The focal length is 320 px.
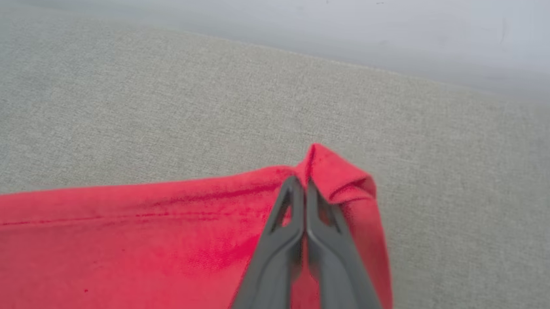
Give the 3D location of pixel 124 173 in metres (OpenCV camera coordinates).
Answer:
(-0.136, 0.017, 0.300)

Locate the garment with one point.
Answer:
(80, 262)

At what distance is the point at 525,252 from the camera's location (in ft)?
0.772

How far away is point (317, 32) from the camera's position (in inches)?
19.16

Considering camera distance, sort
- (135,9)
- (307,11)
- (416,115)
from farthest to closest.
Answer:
(135,9), (307,11), (416,115)

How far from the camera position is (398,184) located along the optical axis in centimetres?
27.1

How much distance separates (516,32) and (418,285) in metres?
0.348

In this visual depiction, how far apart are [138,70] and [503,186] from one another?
388 millimetres

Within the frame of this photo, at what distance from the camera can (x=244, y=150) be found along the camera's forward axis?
11.83 inches

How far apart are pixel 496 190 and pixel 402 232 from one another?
0.097 meters

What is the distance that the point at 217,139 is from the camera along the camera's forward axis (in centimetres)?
30.9

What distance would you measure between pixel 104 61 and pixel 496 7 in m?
0.463

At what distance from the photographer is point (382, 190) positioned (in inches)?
10.61

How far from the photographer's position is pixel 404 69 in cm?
48.4

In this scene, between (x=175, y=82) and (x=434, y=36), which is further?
(x=434, y=36)

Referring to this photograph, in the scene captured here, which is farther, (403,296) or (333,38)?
(333,38)

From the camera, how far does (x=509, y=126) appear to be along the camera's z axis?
0.297 m

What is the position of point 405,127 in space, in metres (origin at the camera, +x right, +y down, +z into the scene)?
(0.127, -0.027, 0.301)
